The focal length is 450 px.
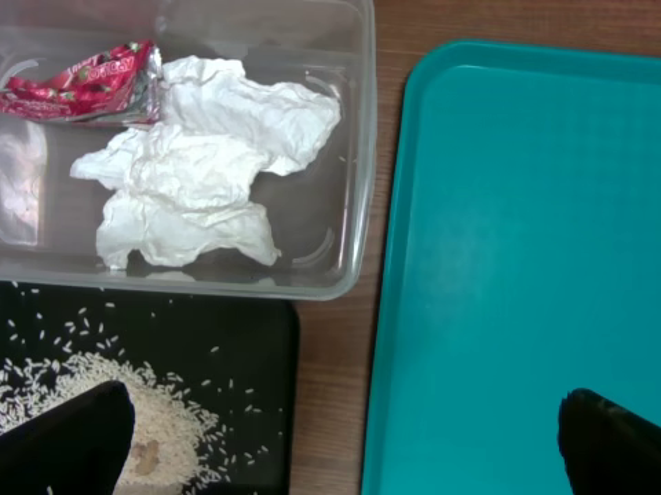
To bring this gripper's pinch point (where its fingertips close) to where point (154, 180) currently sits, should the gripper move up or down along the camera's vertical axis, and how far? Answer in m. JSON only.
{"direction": "up", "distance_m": 0.080}

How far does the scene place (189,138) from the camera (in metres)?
0.312

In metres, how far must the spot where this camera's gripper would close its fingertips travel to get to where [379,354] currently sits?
0.252

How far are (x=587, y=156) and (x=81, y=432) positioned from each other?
377mm

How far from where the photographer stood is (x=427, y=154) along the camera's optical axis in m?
0.350

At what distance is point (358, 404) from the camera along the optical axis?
346 millimetres

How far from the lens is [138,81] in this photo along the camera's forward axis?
0.325 meters

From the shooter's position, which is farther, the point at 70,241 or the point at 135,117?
the point at 70,241

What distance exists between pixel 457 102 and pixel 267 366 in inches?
10.06

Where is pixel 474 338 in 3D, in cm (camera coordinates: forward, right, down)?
(34.3, 11.2, 7.1)

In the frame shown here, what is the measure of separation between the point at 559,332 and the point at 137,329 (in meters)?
0.329

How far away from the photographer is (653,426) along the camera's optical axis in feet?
0.235

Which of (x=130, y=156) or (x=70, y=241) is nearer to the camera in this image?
(x=130, y=156)

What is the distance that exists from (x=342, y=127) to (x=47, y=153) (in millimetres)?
232

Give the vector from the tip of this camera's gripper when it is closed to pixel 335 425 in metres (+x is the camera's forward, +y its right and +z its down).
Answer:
(0.252, 0.001, 0.105)

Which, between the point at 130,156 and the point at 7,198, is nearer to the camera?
the point at 130,156

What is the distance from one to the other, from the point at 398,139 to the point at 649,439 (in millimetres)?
296

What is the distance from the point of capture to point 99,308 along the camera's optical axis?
1.166ft

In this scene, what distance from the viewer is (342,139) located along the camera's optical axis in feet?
1.146

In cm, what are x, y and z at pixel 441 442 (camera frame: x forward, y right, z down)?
(34.1, 8.6, 15.1)

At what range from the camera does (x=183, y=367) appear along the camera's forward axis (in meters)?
0.351

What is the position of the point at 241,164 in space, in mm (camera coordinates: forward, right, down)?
(311, -61, -57)

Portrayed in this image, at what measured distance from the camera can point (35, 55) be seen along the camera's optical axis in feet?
1.183

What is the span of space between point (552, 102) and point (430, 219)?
13.6 cm

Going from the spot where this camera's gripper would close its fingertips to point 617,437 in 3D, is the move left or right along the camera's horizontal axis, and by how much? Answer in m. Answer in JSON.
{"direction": "right", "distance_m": 0.046}
